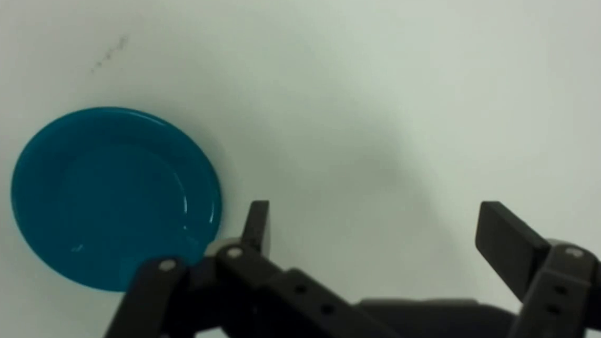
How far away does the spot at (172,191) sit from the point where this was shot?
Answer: about 7.7 in
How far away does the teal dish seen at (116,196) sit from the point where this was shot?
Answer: about 7.6 in
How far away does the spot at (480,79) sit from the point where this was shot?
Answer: about 7.5 in
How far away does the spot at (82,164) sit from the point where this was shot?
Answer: about 7.4 in
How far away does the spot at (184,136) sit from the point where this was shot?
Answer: about 7.3 in
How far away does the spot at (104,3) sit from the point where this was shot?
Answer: about 6.7 in
